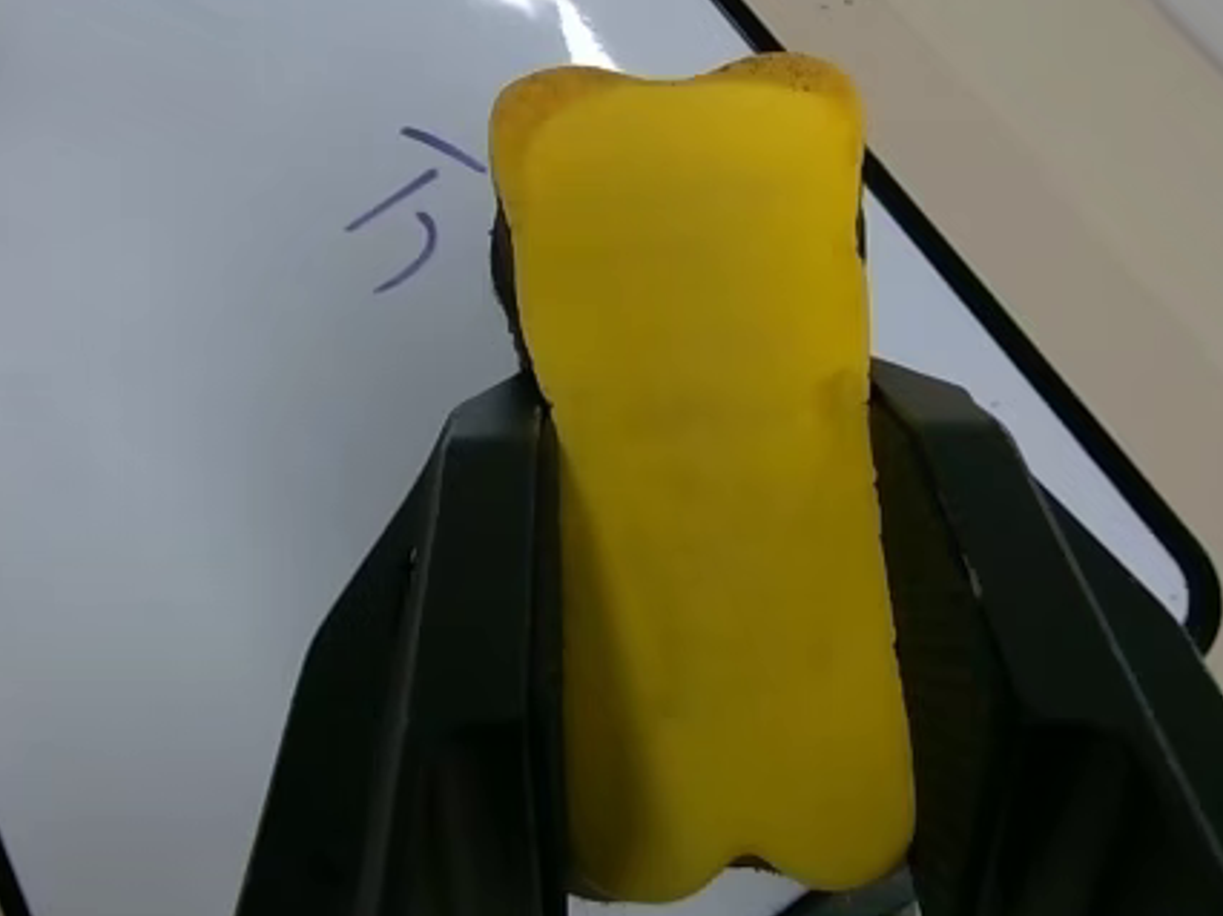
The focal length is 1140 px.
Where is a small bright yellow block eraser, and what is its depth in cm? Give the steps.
Location: (681, 211)
Opposite edges: (672, 82), (731, 861)
Apparent size = √((731 - 672)² + (861 - 82)²) = 781 px
True size ≈ 5.8 cm
Distance from the camera = focal length · true size / apparent size = 1140 · 5.8 / 781 = 8.5 cm
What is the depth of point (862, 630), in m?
0.08
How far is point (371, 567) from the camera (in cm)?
7.5
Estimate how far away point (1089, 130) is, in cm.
23.2
